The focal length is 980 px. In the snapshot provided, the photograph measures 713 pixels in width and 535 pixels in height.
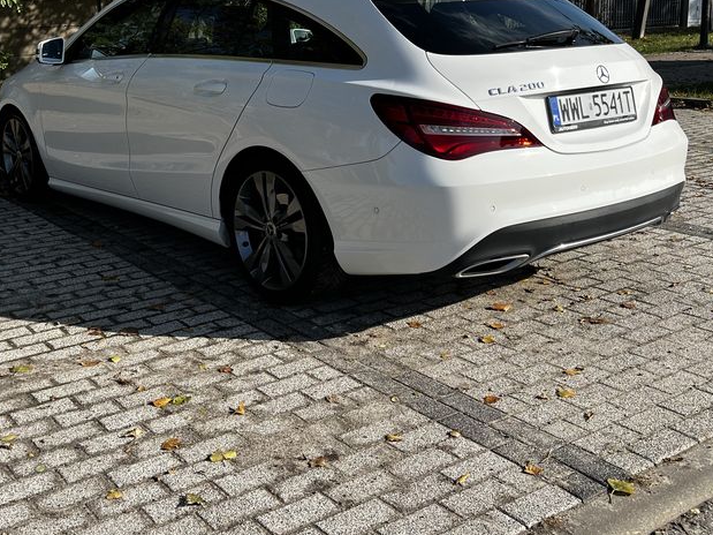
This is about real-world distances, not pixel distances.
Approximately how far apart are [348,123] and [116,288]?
185 centimetres

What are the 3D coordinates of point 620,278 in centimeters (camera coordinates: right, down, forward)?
(150, 6, 576)

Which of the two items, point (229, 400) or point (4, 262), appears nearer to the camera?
point (229, 400)

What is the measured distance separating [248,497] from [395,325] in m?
1.81

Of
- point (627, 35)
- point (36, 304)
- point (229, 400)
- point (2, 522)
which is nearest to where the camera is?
point (2, 522)

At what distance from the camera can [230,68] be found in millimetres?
5232

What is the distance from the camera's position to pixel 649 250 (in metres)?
6.32

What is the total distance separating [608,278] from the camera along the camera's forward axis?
18.9 ft

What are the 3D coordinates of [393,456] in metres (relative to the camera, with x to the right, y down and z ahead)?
(0.13, 0.68, 3.61)

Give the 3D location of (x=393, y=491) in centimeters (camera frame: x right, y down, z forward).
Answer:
(12, 75, 336)

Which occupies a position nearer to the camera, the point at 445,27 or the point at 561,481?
the point at 561,481

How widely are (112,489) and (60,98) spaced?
404 cm

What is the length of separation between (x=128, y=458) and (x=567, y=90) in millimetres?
2591

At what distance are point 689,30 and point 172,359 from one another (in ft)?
99.1

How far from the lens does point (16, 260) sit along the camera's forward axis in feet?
19.9

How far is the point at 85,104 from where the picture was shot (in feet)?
21.0

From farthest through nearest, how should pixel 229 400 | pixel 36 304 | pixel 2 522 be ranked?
pixel 36 304 > pixel 229 400 > pixel 2 522

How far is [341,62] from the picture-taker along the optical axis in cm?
470

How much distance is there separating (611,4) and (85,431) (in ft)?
106

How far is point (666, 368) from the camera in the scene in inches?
175

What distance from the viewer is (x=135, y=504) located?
128 inches

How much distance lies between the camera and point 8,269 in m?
5.87

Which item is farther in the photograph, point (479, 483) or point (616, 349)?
point (616, 349)
